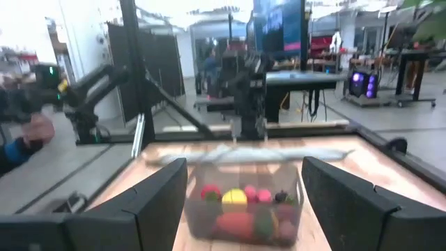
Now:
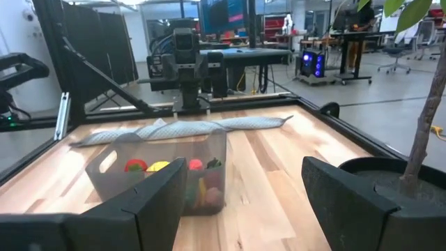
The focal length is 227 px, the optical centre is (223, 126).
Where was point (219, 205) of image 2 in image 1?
[292, 239]
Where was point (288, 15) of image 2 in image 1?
[337, 33]
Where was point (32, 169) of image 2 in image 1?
[118, 183]
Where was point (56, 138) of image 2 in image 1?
[133, 155]
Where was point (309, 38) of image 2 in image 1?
[360, 57]
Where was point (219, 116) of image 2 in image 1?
[276, 143]
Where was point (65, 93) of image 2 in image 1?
[141, 115]
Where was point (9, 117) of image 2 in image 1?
[95, 133]
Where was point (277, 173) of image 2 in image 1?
hidden
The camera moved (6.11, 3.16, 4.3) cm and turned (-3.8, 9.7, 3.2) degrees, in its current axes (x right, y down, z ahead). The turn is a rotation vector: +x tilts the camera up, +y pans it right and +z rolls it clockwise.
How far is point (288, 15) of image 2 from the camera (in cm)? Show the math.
Same point in image 1: (337, 33)
Lens distortion: small
Without the rotation = (337, 33) rotated by (3.8, -9.7, -3.2) degrees = (289, 17)
Parallax in y = 17 − 15 = 2 px, too small to triangulate
Depth ≈ 501.7 cm
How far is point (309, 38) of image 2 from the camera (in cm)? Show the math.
Same point in image 1: (360, 57)
Lens distortion: small
Without the rotation = (360, 57) rotated by (3.8, -9.7, -3.2) degrees = (310, 40)
Parallax in y = 40 − 38 = 2 px, too small to triangulate
Depth ≈ 506.7 cm
